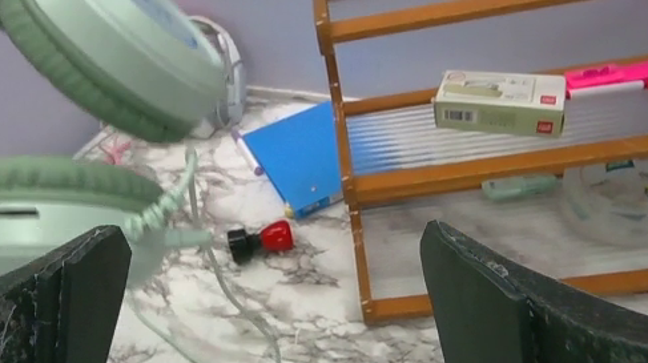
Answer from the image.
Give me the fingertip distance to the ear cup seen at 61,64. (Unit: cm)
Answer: ~11.4 cm
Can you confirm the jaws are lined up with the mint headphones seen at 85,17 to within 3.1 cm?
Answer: no
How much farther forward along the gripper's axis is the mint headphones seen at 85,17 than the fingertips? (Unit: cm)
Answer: ~8.9 cm
